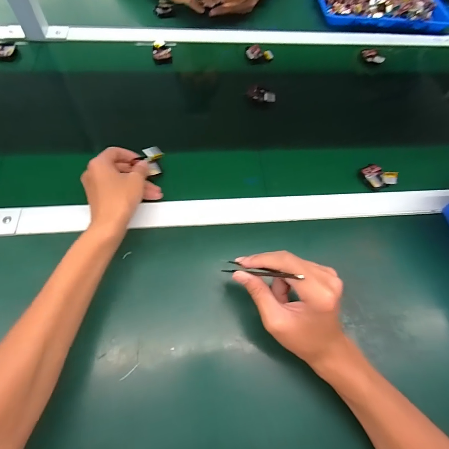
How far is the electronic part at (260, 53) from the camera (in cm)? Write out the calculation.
Opposite edges: (245, 53), (273, 54)
Physical span ≈ 5.9 cm
Span in the image = sqrt((273 - 245)^2 + (54 - 53)^2) = 28 px
Focal length ≈ 290 px
Depth = focal length * physical span / span in the image = 290 * 5.9 / 28 = 61.1 cm
